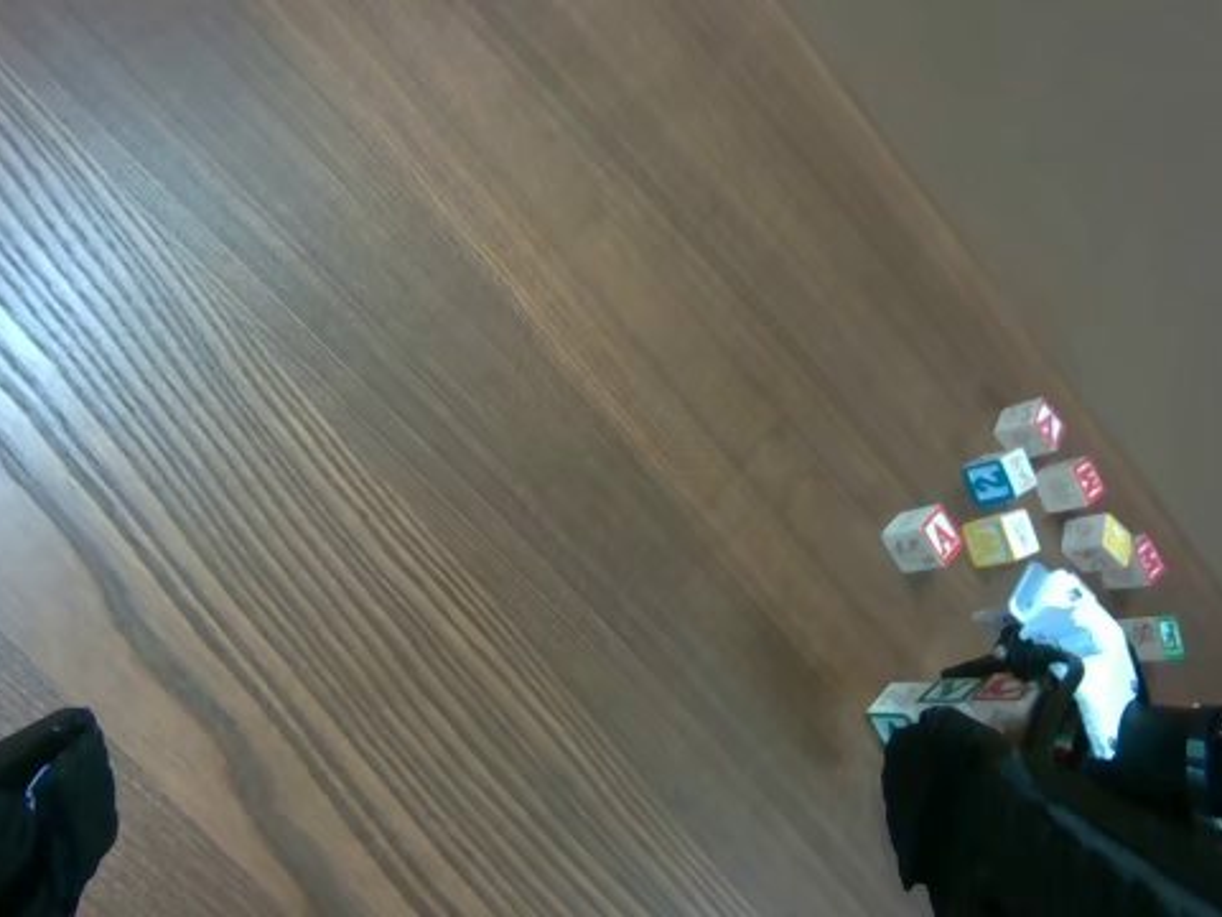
Let's figure out how wide the Z-marked cube at (922, 533) is. Use centimeters.
4.0 cm
How far is the Z-marked cube at (922, 533) from me, looking through this camera, in centimeters?
50.1 cm
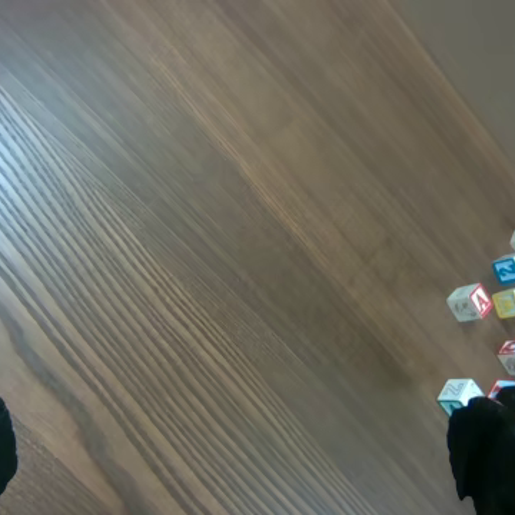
How far is the Z-marked cube at (469, 301) from me, looking through this camera, in centimeters?
50.0 cm
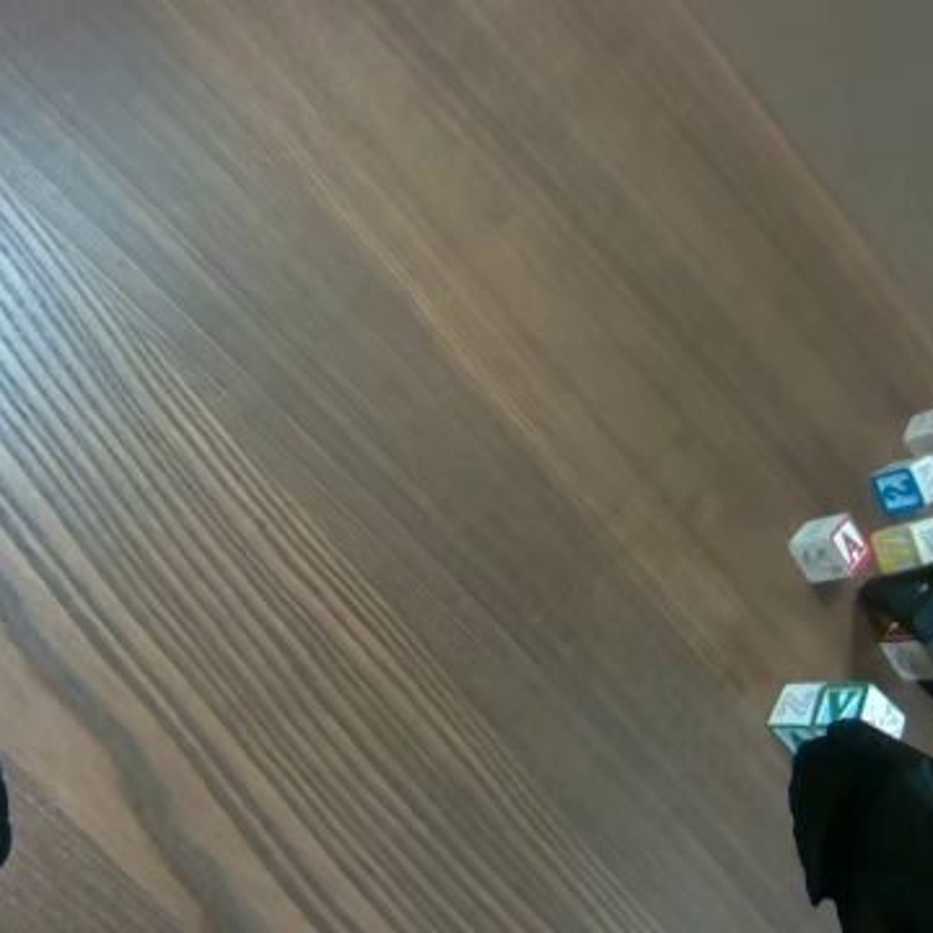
How far is the Z-marked cube at (830, 542) from me, looking through this camera, in centimeters?
50.1 cm
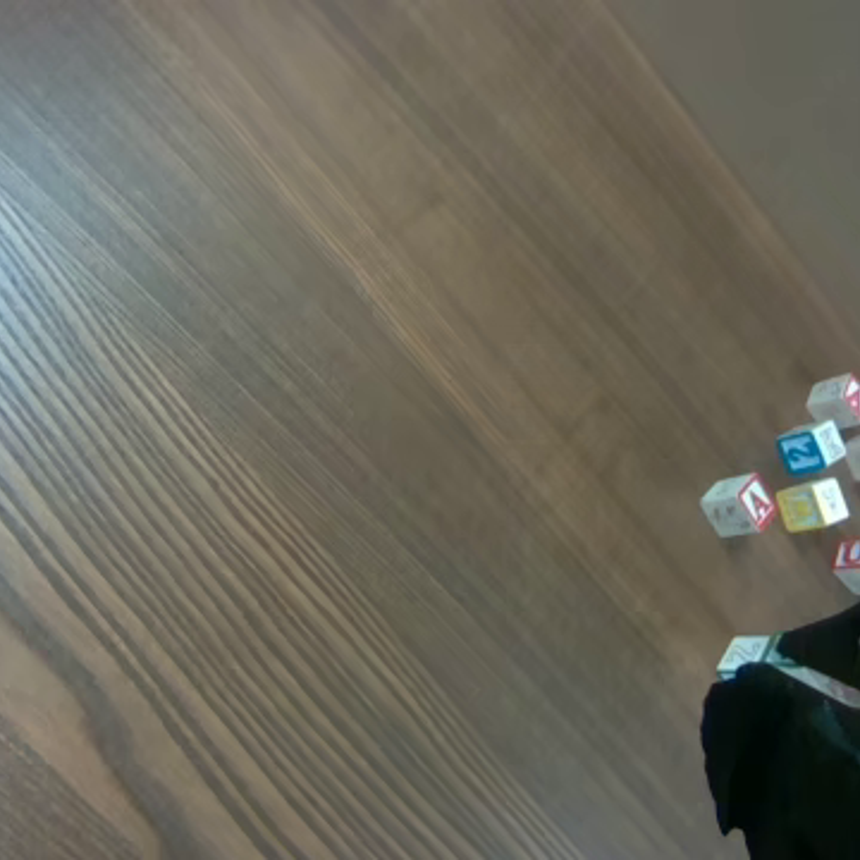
How far is the Z-marked cube at (739, 500) from me, looking through this camera, in centimeters?
50.2 cm
